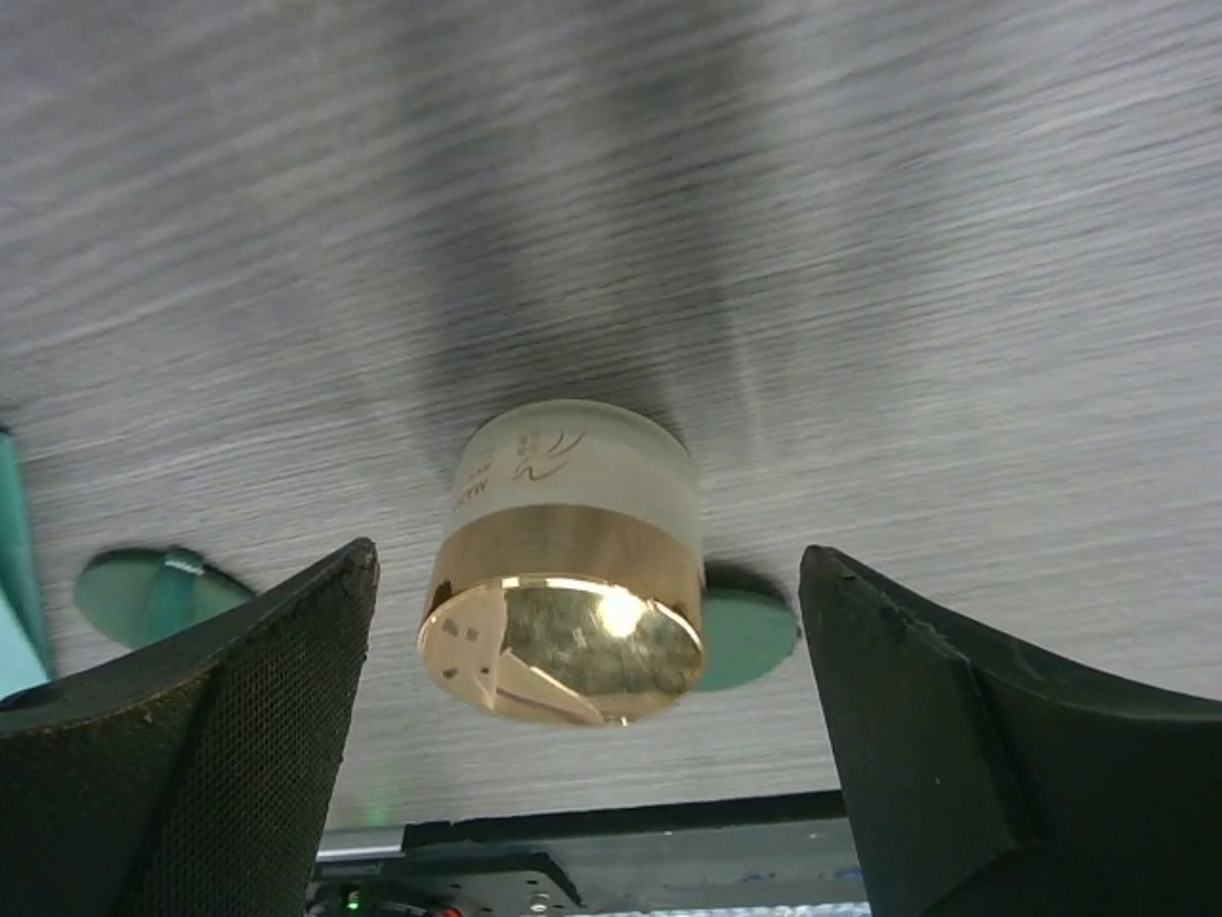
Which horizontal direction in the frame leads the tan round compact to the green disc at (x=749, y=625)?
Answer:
right
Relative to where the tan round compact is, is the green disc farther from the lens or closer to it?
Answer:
farther
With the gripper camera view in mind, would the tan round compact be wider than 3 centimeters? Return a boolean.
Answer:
true
